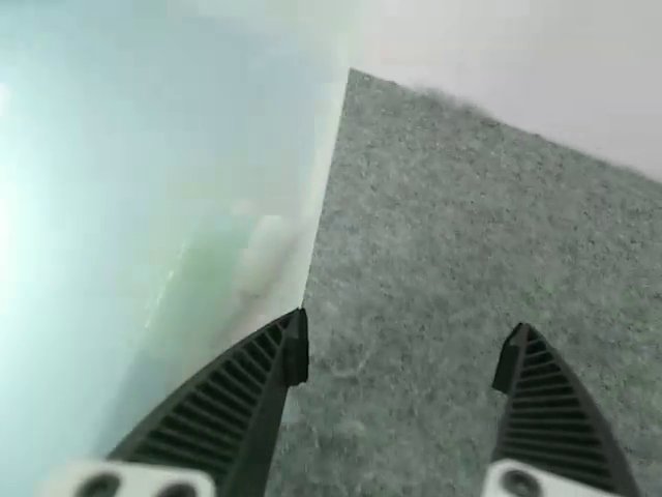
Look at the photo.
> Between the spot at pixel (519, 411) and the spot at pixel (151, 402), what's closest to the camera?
The spot at pixel (519, 411).
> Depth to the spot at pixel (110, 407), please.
9.9 in.
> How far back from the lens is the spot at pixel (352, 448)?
10.2 in.
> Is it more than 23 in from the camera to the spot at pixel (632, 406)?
No.
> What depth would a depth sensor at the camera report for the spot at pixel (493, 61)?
13.1 in.
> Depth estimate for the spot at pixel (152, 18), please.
16.5 in.
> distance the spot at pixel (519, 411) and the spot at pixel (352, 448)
7.4 in.
